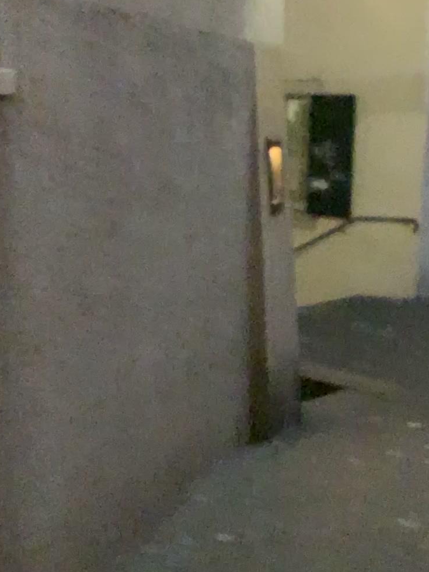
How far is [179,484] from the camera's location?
13.9 feet

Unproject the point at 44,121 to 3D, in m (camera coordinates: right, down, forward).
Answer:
(-0.47, -0.46, 2.60)

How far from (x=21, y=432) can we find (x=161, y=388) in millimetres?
1350

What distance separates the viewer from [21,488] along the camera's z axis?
261 centimetres

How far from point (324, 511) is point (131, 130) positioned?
1872 mm

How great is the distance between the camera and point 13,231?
2.46 meters

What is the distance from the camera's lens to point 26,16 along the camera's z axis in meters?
2.45

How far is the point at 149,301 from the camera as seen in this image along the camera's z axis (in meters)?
3.65

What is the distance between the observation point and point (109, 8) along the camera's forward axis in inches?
119

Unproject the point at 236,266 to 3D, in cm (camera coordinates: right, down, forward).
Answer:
(12, -11, 496)

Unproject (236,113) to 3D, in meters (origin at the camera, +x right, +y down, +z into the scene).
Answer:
(0.11, -0.89, 4.79)

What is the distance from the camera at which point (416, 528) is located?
3914 millimetres

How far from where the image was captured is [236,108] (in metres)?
4.78

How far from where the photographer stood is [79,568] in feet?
10.1
